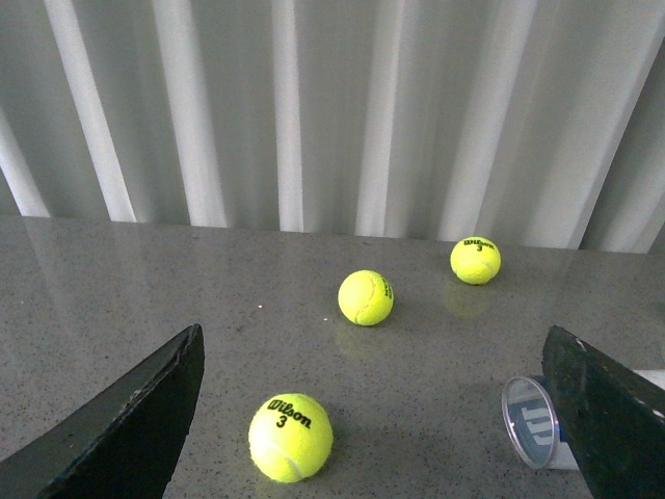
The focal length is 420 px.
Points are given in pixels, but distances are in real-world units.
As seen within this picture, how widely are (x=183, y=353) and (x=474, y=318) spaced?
20.00 inches

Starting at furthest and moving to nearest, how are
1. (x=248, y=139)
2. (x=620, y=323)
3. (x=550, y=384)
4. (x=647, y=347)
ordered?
(x=248, y=139) > (x=620, y=323) > (x=647, y=347) > (x=550, y=384)

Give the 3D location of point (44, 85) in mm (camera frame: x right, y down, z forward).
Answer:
(-431, -254, 615)

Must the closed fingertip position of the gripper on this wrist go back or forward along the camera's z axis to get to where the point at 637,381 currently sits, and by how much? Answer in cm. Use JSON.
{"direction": "back", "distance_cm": 2.3}

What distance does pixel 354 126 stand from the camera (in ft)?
2.052

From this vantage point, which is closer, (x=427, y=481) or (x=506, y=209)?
(x=427, y=481)

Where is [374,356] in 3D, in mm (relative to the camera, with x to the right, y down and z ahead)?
(48, 114, 473)

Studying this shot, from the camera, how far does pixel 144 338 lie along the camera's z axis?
476 millimetres

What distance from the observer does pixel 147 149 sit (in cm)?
67.0

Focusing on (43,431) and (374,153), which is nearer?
(43,431)

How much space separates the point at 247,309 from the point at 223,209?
0.234 meters

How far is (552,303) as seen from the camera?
58.3cm

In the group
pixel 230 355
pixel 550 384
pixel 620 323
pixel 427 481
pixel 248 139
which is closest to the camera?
pixel 550 384

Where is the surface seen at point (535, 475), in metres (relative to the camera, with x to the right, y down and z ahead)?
(0.177, 0.191, 0.357)

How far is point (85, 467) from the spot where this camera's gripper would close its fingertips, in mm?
62

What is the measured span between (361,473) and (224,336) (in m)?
0.221

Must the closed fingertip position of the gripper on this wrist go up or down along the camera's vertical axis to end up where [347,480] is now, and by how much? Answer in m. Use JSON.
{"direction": "down", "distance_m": 0.168}

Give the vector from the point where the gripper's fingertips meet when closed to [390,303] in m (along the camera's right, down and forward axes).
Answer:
(0.061, 0.036, 0.397)

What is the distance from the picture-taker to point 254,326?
0.503 metres

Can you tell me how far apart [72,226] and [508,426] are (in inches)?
27.97

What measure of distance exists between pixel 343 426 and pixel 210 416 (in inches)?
4.99

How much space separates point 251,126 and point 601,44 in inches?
19.67

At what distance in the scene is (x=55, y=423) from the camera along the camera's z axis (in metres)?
0.376

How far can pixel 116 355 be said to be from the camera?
452 mm

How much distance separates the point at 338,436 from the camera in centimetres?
38.1

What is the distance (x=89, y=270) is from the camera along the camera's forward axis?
58.7 cm

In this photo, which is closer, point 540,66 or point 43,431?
point 43,431
